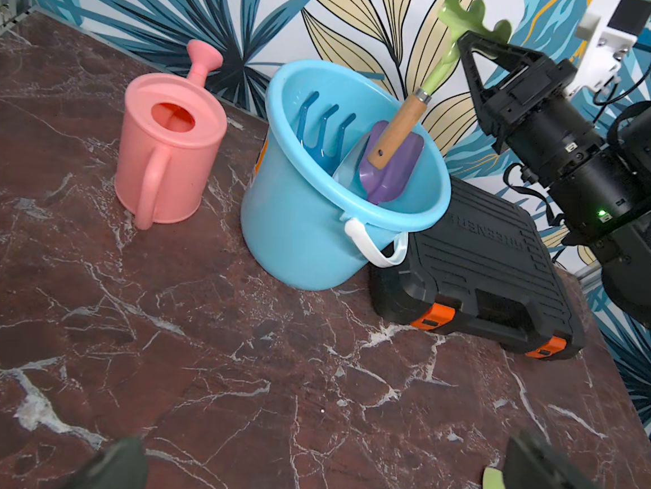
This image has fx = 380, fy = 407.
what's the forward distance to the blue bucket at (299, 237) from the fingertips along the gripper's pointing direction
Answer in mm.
278 millimetres
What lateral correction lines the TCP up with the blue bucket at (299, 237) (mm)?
left 24 millimetres
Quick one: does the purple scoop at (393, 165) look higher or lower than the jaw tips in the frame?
higher
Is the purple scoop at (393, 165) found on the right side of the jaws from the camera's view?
yes
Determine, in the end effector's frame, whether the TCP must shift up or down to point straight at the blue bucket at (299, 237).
down
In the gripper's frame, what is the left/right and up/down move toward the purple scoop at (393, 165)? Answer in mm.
right 84 millimetres, then down 50 millimetres
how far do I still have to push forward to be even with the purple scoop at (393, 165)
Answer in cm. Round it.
38 centimetres
